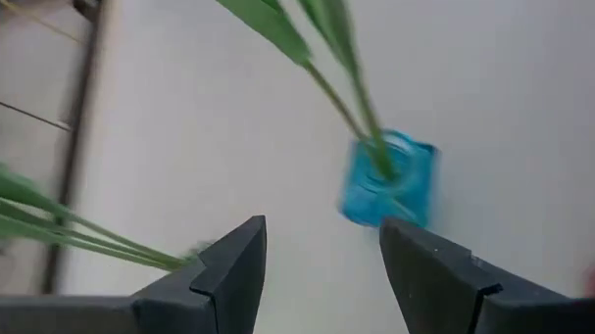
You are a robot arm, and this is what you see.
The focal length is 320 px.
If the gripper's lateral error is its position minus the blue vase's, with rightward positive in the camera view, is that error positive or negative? negative
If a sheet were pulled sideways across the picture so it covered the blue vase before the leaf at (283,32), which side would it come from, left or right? right
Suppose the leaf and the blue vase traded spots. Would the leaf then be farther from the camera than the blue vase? yes
